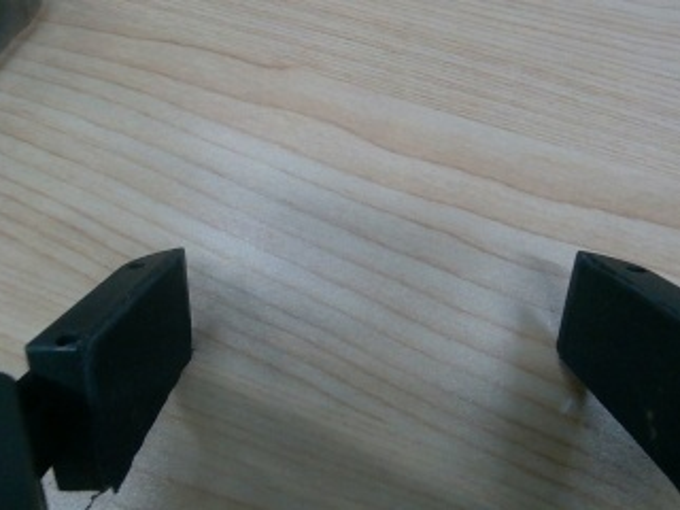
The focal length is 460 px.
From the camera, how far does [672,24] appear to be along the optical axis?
153 mm

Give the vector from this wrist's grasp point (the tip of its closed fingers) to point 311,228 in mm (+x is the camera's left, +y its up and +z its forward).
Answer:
(13, 13, 2)

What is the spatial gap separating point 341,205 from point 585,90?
0.084 meters

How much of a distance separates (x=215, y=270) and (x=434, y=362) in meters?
0.054

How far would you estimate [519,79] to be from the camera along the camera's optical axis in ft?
0.459

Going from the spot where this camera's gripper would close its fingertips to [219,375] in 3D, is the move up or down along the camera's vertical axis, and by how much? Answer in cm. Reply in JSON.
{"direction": "down", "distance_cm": 1.9}

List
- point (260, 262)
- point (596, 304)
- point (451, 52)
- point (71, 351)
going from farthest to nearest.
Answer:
point (451, 52) > point (260, 262) > point (596, 304) > point (71, 351)

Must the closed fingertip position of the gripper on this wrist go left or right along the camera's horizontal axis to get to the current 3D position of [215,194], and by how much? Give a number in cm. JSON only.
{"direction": "left", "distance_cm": 3.8}

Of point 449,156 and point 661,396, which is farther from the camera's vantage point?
point 449,156

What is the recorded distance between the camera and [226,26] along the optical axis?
5.88 inches

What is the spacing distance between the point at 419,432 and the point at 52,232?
0.324 feet

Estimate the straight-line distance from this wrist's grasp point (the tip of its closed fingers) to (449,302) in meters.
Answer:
0.020

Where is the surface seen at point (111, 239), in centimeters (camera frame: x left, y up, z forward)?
(5.6, 0.4, 11.2)

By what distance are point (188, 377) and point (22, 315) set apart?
0.042 meters

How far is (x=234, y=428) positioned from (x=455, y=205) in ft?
0.244

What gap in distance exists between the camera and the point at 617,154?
0.127 metres

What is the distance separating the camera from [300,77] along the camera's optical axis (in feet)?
0.455

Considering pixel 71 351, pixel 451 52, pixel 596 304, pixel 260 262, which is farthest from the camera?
pixel 451 52

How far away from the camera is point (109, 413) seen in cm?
6.2

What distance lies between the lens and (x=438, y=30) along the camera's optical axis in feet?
0.492

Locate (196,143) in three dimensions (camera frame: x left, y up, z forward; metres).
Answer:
(0.040, 0.031, 0.126)

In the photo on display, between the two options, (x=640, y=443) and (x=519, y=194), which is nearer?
(x=640, y=443)

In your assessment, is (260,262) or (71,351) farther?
(260,262)

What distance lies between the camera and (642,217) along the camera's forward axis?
0.118m

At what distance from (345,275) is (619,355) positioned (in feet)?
0.185

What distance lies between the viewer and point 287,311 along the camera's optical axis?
0.342ft

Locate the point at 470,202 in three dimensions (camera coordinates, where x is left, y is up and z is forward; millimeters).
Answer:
(-33, 13, 119)
